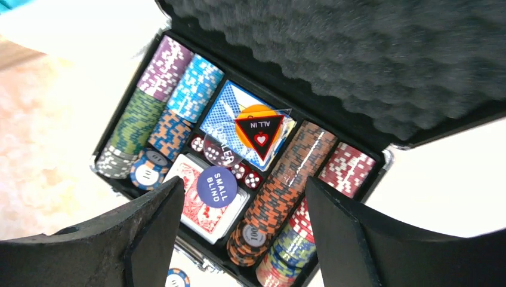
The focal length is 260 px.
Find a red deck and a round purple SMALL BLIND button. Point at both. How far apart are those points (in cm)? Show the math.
Red deck: pixel (205, 218), depth ≈ 29.7 cm
Round purple SMALL BLIND button: pixel (216, 187), depth ≈ 29.1 cm
Offset across the image ≈ 3.9 cm
Depth offset = 29.7 - 29.1 = 0.6 cm
Straight-line distance = √(offset across the image² + depth offset²) = √(3.9² + 0.6²) = 3.9 cm
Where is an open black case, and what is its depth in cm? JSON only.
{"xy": [358, 60], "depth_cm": 18.9}
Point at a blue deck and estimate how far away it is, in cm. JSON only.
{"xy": [224, 116], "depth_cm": 29.3}
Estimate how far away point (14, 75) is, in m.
0.388
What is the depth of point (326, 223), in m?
0.111
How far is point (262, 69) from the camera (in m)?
0.271
